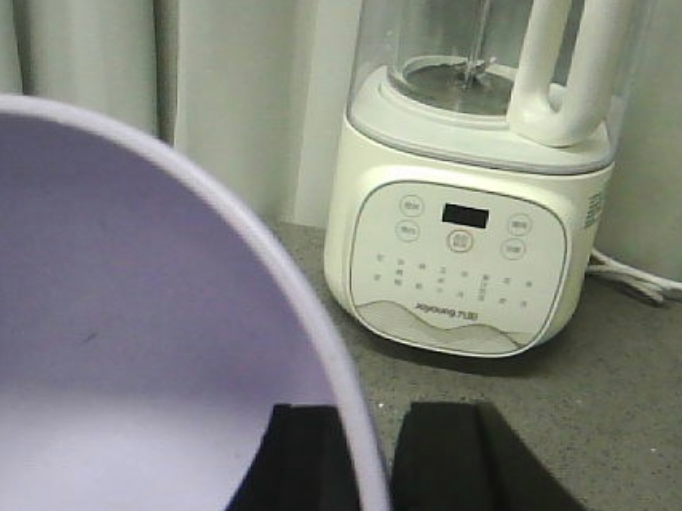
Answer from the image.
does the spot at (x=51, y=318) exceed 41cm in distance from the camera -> No.
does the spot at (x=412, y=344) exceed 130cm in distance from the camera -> No.
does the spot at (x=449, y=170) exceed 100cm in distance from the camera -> No.
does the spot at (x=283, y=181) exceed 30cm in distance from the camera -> Yes.
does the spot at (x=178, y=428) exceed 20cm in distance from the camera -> No.
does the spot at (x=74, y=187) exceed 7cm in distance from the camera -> Yes.
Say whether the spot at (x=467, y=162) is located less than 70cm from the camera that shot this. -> Yes.
